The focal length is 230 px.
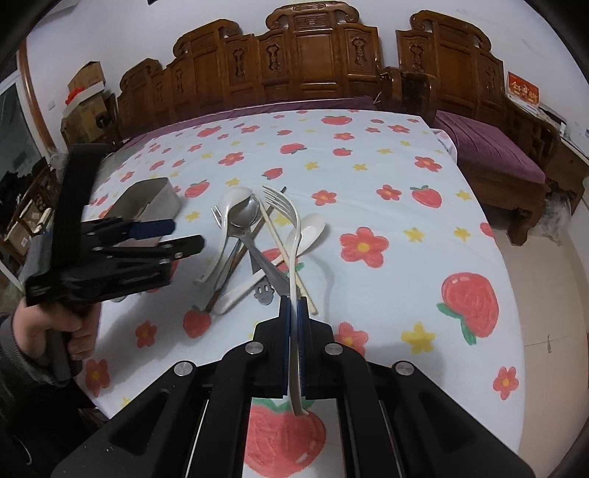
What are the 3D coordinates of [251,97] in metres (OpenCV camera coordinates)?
(-0.250, -0.902, 1.128)

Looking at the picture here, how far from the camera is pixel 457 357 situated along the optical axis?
148 mm

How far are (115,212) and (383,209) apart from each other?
17.32 inches

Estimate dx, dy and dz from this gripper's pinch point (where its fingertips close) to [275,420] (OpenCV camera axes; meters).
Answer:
(-0.016, 0.102, 0.015)

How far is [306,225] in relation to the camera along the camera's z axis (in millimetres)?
264

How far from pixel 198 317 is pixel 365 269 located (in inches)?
7.07

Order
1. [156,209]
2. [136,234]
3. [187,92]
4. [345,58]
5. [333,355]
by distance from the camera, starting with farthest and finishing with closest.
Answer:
[187,92], [345,58], [156,209], [136,234], [333,355]

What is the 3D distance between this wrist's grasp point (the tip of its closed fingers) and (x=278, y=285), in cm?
9.3

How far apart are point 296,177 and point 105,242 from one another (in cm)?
28.5

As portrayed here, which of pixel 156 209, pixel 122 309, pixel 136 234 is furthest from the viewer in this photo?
pixel 156 209

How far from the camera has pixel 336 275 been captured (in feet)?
0.739

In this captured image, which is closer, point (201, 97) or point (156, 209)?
point (156, 209)

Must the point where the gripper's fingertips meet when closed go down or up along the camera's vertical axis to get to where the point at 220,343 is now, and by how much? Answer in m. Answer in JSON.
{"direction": "down", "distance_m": 0.054}

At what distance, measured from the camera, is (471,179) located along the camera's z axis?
0.610 m

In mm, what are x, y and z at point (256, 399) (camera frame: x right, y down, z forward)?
(-30, 127, 157)

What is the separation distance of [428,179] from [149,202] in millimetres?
505

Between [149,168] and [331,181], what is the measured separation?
504mm

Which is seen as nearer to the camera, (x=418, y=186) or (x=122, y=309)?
(x=122, y=309)

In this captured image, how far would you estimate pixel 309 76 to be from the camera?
3.225 ft

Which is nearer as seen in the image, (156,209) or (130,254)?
(130,254)

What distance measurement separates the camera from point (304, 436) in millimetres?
132

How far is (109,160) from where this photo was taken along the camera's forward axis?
77.8 centimetres

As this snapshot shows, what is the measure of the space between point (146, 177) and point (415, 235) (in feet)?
1.954

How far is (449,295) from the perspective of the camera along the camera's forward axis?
188 mm

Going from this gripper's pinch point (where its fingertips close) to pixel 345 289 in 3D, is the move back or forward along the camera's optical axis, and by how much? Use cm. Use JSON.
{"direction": "forward", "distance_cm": 8.5}

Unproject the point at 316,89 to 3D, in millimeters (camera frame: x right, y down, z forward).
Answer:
(129, -872, 1022)

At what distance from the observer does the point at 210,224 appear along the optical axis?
306mm
